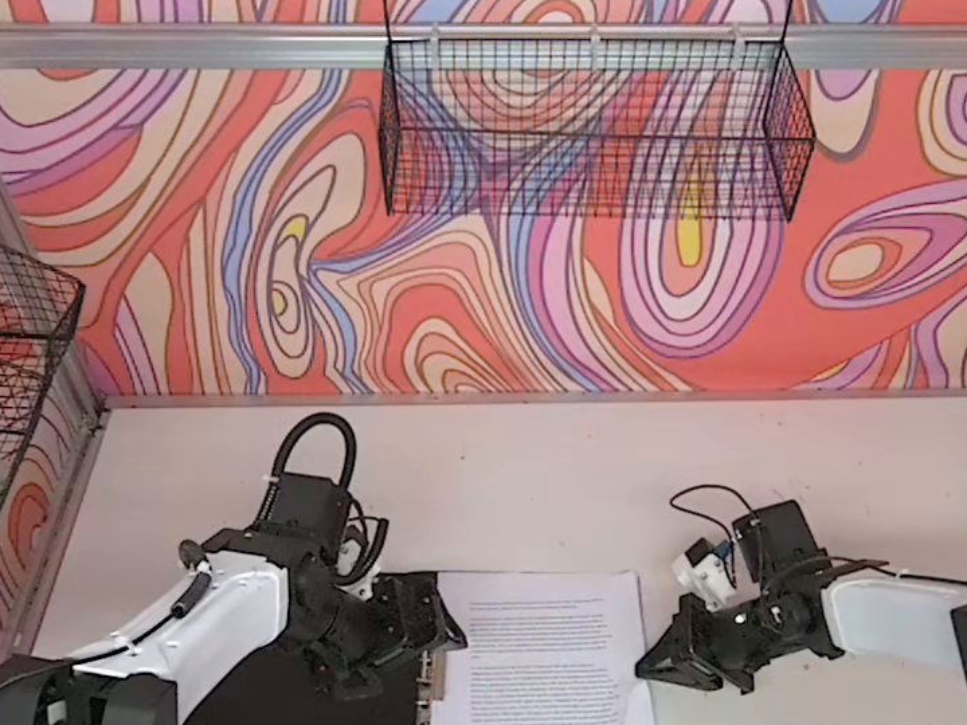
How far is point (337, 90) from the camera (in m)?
0.98
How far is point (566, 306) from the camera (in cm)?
118.9
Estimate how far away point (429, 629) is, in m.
0.83
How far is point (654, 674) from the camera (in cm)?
94.9
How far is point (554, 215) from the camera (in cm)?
110.8
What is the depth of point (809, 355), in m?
1.24
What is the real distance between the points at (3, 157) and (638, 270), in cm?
69.0
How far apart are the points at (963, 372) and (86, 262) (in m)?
1.08
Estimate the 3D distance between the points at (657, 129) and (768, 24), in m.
0.15
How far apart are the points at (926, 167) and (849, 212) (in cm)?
8.8
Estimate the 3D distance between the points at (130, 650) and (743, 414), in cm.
86.4
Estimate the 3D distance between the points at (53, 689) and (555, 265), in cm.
78.5
